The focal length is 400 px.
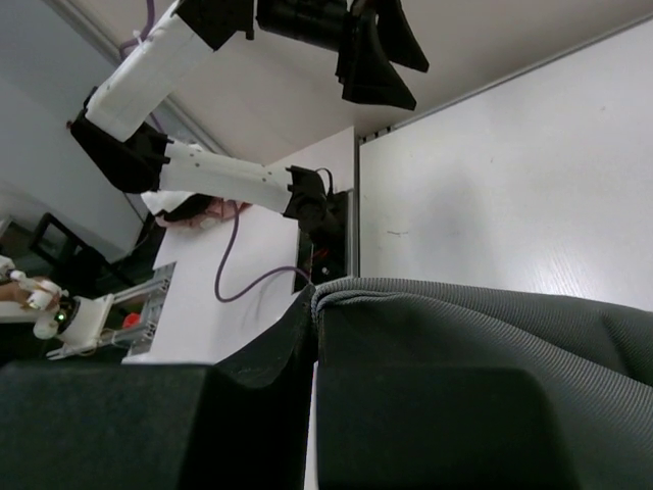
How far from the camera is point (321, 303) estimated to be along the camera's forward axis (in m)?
0.120

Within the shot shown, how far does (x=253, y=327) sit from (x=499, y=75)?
26.95 inches

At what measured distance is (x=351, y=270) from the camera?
67.9 cm

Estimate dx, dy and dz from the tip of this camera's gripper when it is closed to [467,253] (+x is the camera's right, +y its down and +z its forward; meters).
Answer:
(0.201, -0.002, 0.440)

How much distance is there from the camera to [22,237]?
6.429 ft

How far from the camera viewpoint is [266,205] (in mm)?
643

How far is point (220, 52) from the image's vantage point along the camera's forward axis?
0.773m

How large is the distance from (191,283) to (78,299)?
10.46 inches

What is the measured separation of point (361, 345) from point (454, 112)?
770 millimetres

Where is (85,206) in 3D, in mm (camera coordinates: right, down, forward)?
(-1355, -192, 2146)

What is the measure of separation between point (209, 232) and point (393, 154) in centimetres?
49.4

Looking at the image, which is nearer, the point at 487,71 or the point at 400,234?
the point at 400,234

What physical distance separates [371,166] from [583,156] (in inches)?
14.63

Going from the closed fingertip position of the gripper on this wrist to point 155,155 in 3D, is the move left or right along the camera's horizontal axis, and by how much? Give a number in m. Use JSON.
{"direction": "left", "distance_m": 0.244}

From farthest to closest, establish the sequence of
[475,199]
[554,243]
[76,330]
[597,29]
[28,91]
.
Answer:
[28,91] > [76,330] > [597,29] > [475,199] > [554,243]

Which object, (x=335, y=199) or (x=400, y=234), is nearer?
(x=400, y=234)

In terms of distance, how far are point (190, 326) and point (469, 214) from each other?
1.957ft

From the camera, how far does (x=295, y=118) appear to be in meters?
0.893

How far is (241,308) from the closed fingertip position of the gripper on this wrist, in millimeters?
666

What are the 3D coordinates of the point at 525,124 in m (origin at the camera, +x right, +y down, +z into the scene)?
(0.318, -0.197, 0.665)

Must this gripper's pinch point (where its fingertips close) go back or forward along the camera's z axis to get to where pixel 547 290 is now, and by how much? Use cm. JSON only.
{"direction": "forward", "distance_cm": 35.2}

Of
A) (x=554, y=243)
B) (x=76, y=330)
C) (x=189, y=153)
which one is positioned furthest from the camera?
(x=76, y=330)

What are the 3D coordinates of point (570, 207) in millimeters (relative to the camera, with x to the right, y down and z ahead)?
(323, -47, 545)

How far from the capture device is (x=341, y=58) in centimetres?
45.0

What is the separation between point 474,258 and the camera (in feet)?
1.899

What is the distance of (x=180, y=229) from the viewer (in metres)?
1.068

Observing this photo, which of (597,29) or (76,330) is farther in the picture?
(76,330)
